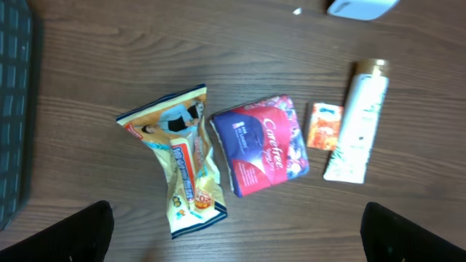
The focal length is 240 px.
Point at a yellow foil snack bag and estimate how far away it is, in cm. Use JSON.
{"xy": [165, 123], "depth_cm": 32.2}
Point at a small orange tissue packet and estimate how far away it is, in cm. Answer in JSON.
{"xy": [325, 117], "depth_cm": 38.6}
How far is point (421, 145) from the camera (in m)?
0.442
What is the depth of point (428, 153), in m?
0.446
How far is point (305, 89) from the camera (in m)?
0.407
